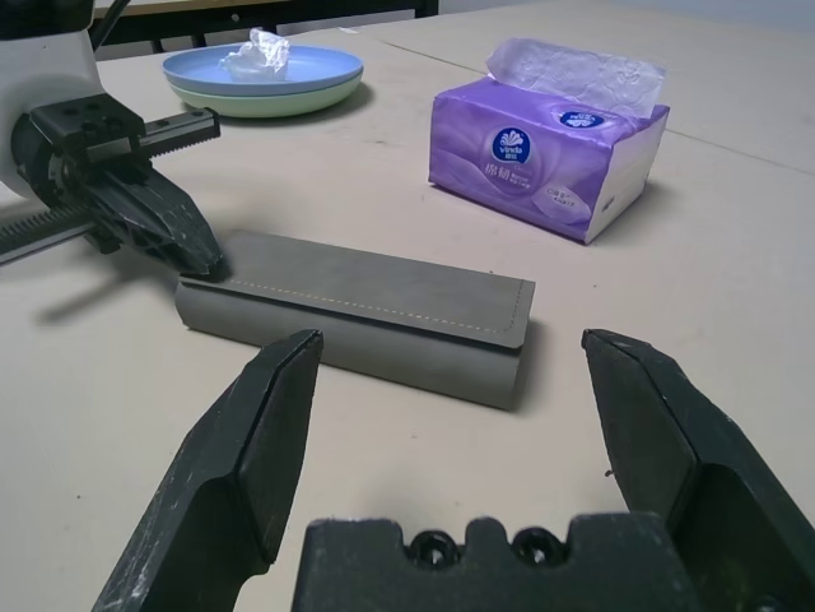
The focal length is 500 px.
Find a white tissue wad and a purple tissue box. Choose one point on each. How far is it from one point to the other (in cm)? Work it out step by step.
White tissue wad: at (613, 83), depth ~ 30.1 cm
Purple tissue box: at (562, 165), depth ~ 28.3 cm
Gap across the image ~ 6.6 cm
Depth gap = 30.1 - 28.3 = 1.8 cm
Straight-line distance = sqrt(gap across the image**2 + depth gap**2) = sqrt(6.6**2 + 1.8**2) = 6.8 cm
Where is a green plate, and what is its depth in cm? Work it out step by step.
Location: (247, 107)
Edge pixels: (186, 102), (351, 94)
Span in pixels = sqrt((351 - 186)**2 + (102 - 94)**2) = 165 px
Real span ~ 15.3 cm
Depth = focal length * real span / span in pixels = 500 * 15.3 / 165 = 46.4 cm
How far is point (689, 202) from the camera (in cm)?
35.5
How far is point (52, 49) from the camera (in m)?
0.21
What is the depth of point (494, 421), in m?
0.20
